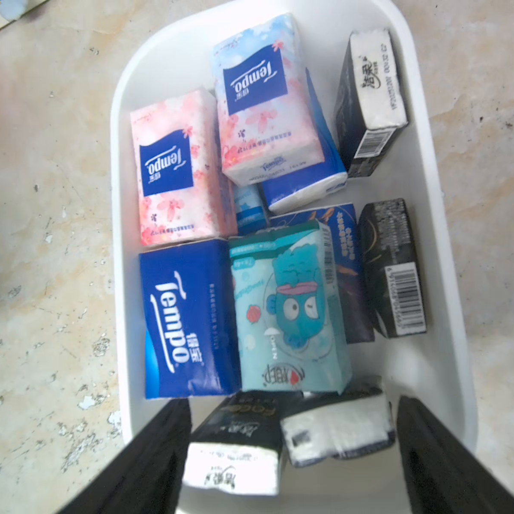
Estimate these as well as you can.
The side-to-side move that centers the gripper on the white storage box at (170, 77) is 0.066 m left.
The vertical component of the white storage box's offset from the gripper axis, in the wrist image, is 0.098 m up.
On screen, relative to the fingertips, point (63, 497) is lower.
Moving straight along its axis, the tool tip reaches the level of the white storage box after 0.130 m.
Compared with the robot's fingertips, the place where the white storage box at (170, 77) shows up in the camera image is higher.
